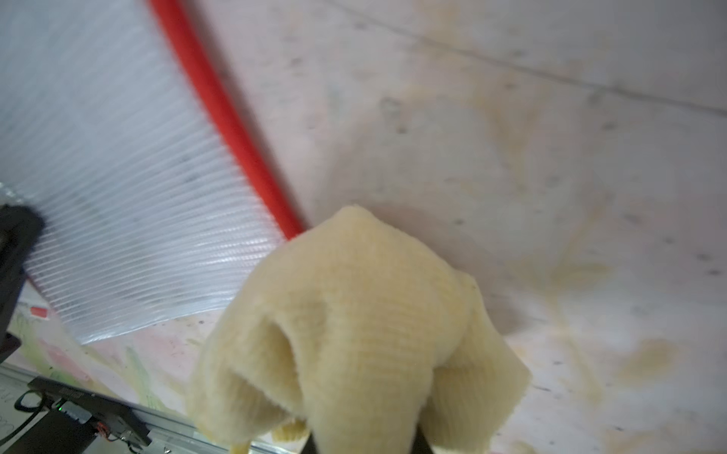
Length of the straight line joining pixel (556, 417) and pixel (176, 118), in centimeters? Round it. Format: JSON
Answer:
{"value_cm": 19}
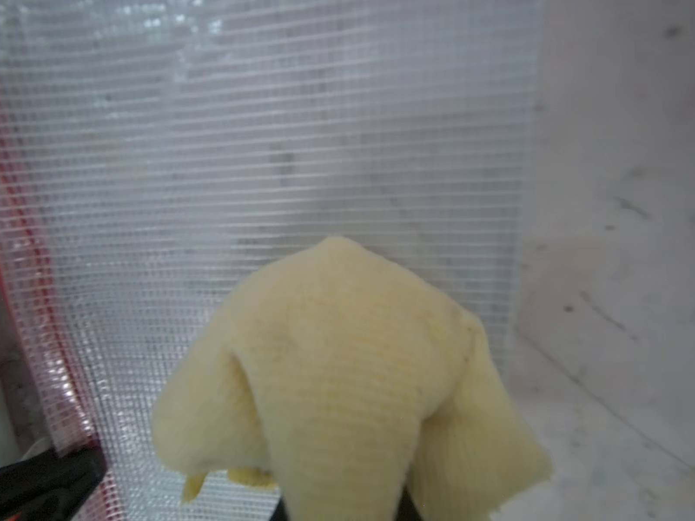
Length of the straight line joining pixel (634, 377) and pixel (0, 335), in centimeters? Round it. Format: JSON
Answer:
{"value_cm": 24}
